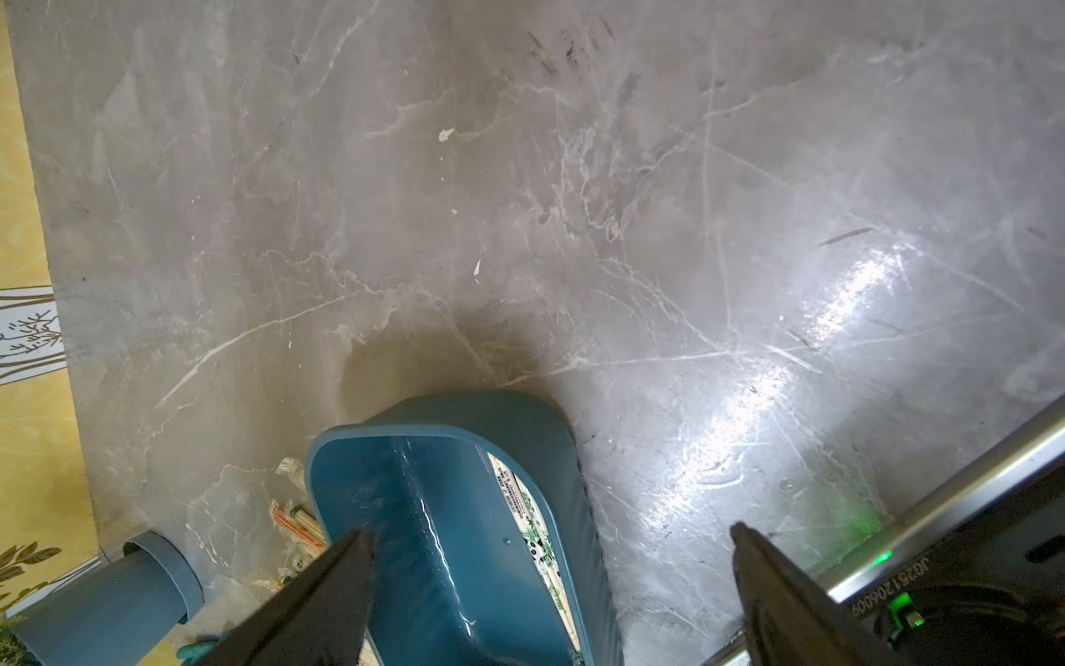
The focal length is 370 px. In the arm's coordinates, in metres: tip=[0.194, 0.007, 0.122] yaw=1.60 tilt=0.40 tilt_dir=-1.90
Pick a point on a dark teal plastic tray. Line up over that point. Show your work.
Dark teal plastic tray: at (401, 479)
Where the gripper would land: (624, 364)
Error right in the image ≈ -0.150 m
Error up in the image ≈ -0.103 m
Image right, in the arm's axes = (cos(yaw), sin(yaw)) = (cos(1.60), sin(1.60)) = (-0.029, 1.000)
Image up, in the arm's axes = (-sin(yaw), cos(yaw)) = (-1.000, -0.029)
Move = error right × image right + error up × image up = -0.150 × (-0.029, 1.000) + (-0.103) × (-1.000, -0.029) = (0.107, -0.147) m
New position = tip + move = (0.194, 0.007) + (0.107, -0.147) = (0.301, -0.140) m
Distance to move = √(0.107² + (-0.147)²) = 0.182 m
Lined up before the move (within 0.02 m)? 0.182 ≥ 0.02, so no
